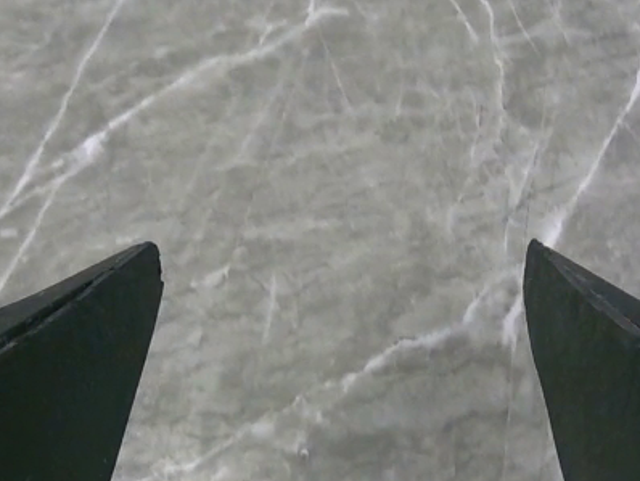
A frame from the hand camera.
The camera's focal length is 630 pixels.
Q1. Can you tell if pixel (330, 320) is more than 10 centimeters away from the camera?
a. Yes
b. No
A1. a

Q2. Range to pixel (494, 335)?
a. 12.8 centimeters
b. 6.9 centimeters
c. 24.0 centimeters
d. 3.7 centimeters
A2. c

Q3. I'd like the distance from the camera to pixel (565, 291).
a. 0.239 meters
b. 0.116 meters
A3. b

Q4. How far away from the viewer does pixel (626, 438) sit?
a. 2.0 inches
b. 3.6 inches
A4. b

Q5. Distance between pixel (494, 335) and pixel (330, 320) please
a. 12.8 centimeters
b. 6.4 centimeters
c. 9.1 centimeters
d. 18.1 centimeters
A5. b

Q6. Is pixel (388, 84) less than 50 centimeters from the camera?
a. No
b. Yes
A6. b

